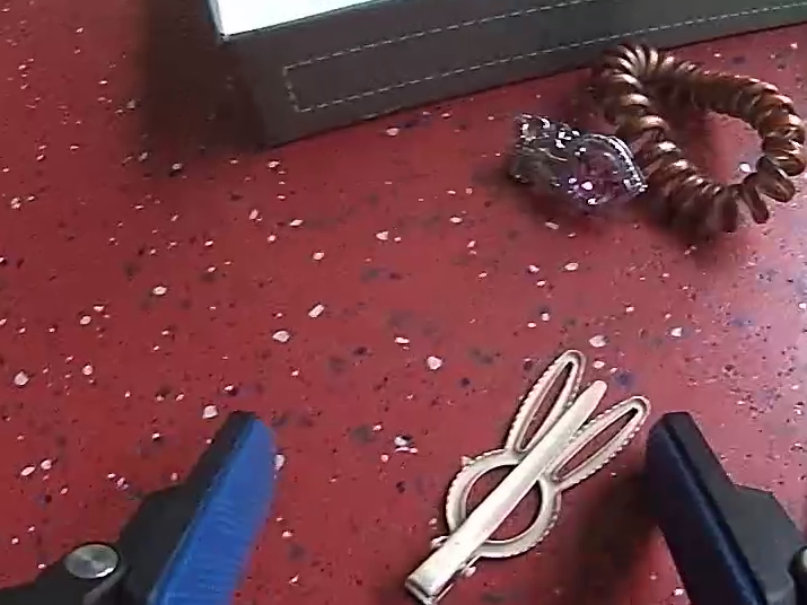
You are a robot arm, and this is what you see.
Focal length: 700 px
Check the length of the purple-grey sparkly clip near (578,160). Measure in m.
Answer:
The overall length of the purple-grey sparkly clip near (578,160) works out to 0.032 m.
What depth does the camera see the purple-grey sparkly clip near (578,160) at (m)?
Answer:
From the viewpoint of this photo, the purple-grey sparkly clip near (578,160) is 0.150 m away.
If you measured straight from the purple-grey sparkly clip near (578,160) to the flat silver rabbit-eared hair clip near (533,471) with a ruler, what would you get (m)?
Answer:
A straight line from the purple-grey sparkly clip near (578,160) to the flat silver rabbit-eared hair clip near (533,471) would be 0.067 m long.
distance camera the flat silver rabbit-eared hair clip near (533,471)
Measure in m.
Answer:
The distance from the camera to the flat silver rabbit-eared hair clip near (533,471) is 0.122 m.
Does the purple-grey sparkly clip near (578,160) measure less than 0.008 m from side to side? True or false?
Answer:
False
